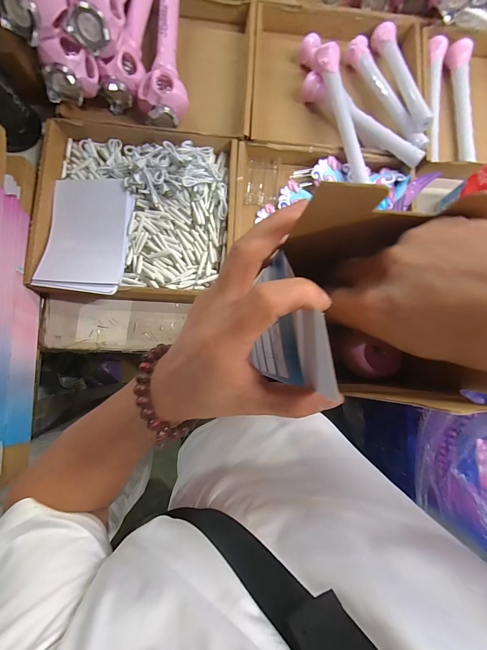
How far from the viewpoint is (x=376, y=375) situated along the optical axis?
0.237 metres

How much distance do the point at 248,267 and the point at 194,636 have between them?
0.616ft

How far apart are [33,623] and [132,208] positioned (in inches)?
23.62

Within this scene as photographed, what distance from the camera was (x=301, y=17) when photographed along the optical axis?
0.710m

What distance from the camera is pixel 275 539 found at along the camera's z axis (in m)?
0.208

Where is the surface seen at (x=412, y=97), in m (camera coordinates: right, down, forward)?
(0.362, -0.487, 0.630)

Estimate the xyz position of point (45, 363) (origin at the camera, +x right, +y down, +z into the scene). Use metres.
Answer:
(-0.606, 0.118, 0.902)

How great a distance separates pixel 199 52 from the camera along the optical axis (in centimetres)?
68.8

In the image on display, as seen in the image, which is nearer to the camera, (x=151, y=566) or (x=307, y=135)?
(x=151, y=566)

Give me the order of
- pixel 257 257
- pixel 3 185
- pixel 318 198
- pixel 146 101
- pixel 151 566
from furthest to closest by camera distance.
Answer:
pixel 146 101, pixel 3 185, pixel 151 566, pixel 257 257, pixel 318 198

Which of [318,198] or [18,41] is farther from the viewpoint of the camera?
[18,41]

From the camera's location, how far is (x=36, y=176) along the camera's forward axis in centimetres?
58.1

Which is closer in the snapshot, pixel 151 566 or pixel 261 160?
pixel 151 566

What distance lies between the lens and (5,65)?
1.723 feet

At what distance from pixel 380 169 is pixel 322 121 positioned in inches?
7.40

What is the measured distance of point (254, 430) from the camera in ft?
1.132

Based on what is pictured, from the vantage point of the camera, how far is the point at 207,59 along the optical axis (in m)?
0.689

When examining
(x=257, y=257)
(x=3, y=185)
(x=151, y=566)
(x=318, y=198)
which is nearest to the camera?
(x=318, y=198)

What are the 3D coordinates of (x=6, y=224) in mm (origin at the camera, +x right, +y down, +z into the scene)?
(-406, -172, 504)

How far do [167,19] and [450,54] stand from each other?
26.43 inches

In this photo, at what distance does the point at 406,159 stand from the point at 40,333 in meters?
0.832

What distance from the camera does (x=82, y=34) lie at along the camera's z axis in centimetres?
53.4

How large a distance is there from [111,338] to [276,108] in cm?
65.2
